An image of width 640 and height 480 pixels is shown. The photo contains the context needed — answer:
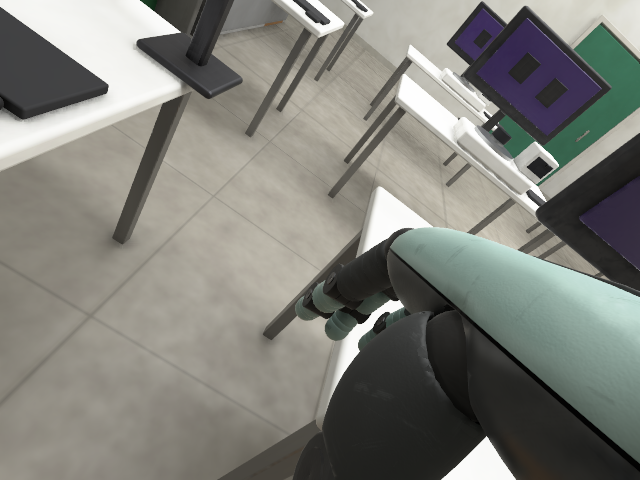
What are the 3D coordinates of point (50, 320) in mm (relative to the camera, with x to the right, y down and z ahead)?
(-752, 225, 1018)

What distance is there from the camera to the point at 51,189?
4.175 feet

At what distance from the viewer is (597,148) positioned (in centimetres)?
647.4

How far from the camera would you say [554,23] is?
18.580 ft

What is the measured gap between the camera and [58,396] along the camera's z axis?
92.2 cm

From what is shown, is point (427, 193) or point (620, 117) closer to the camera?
point (427, 193)

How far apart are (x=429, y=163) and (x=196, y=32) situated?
3.761 metres

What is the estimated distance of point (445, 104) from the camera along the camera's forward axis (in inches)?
261.34

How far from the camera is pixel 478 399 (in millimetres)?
62

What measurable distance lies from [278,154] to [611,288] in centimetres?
235.7

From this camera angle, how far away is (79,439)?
0.893 m

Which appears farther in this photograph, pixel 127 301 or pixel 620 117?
pixel 620 117

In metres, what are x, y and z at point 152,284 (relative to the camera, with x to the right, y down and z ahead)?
(-0.580, 0.154, 1.263)

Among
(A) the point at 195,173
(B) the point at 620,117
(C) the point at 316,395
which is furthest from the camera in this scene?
(B) the point at 620,117

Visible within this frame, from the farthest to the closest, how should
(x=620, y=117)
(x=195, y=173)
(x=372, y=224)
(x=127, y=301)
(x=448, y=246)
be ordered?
1. (x=620, y=117)
2. (x=195, y=173)
3. (x=127, y=301)
4. (x=372, y=224)
5. (x=448, y=246)

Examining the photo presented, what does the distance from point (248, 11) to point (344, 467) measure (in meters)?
3.727

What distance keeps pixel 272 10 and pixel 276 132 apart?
1974mm

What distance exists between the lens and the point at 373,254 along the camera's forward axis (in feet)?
0.450

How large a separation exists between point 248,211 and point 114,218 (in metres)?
0.616

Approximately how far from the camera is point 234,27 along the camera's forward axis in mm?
3099

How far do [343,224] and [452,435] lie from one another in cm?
218.3

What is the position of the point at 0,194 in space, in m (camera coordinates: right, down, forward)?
(-1.016, -0.145, 1.160)

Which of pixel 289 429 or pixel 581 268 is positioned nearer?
pixel 289 429
